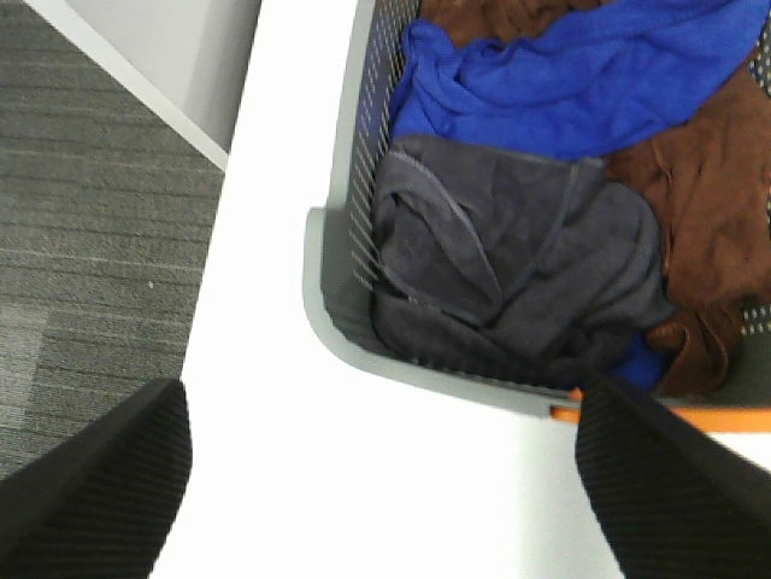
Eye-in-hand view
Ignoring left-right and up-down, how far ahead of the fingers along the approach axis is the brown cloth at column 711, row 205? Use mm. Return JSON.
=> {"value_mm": 258}
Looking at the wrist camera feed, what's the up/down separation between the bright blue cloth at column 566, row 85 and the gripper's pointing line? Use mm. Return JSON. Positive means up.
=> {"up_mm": 39}
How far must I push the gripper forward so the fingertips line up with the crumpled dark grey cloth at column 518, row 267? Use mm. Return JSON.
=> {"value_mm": 274}
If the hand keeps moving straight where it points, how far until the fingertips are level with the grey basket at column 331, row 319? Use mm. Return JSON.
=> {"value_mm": 151}
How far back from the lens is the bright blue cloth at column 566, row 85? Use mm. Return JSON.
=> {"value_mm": 439}
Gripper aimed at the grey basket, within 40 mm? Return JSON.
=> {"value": false}
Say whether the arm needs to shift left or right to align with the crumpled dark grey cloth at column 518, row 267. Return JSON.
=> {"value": "right"}
